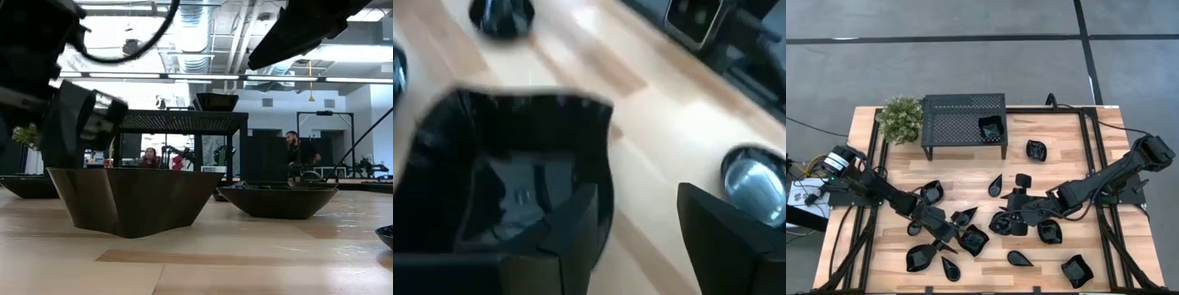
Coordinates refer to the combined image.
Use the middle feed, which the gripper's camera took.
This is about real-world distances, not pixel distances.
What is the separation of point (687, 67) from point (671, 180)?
0.345 feet

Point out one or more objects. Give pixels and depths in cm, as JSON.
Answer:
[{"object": "teardrop plate", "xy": [767, 185], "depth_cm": 14.6}, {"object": "squarish wavy-rimmed plate", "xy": [496, 181], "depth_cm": 15.3}]

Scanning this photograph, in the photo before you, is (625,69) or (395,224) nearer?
(395,224)

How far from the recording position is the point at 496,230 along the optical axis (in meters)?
0.138

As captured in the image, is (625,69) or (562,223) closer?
(562,223)

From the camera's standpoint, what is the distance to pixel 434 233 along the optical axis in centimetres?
12.3

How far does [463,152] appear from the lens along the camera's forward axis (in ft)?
0.489

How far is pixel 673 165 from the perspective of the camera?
16.4 cm

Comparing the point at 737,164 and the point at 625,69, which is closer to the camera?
the point at 737,164

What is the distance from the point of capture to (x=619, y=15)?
259 mm

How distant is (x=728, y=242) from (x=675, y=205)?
0.084m

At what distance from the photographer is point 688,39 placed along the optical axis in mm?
220

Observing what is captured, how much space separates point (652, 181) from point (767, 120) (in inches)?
3.92

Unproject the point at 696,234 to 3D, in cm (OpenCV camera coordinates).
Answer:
(3.3, 2.7, 8.5)

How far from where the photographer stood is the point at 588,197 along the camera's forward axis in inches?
3.61

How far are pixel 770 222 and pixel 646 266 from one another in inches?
2.54

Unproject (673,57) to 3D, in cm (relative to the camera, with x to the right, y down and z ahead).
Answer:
(6.8, -7.3, 22.5)

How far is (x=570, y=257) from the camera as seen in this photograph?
66 millimetres
